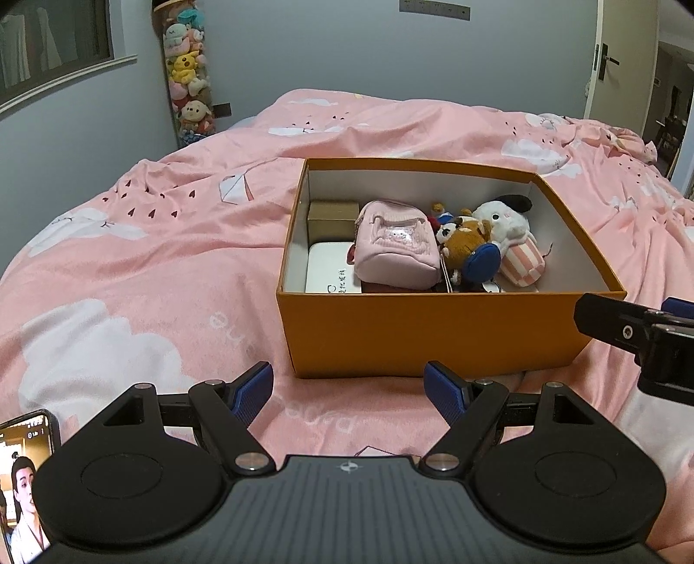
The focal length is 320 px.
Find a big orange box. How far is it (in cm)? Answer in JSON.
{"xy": [338, 336], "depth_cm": 23.4}
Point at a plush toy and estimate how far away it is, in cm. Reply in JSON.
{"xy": [521, 257], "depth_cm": 33.5}
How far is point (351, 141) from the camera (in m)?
0.564
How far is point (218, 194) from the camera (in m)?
0.424
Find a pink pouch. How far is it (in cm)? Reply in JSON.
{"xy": [396, 251], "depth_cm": 30.7}
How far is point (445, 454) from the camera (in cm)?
6.3
